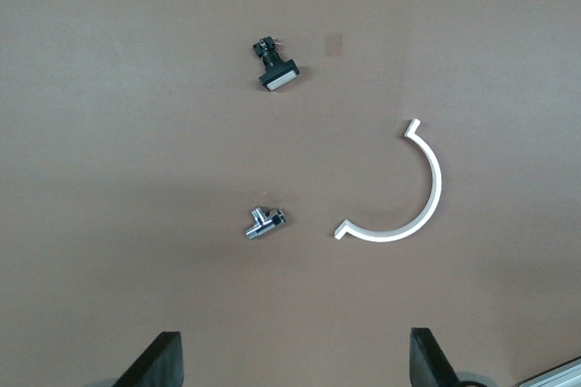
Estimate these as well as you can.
Taking the top-left corner as the origin, which would have the minimum y pixel coordinate, the white-capped button @ (275, 64) or the metal fitting @ (263, 222)?
the white-capped button

From the camera's view, to which side is the gripper displaced from the metal fitting @ (263, 222), left or right?
right

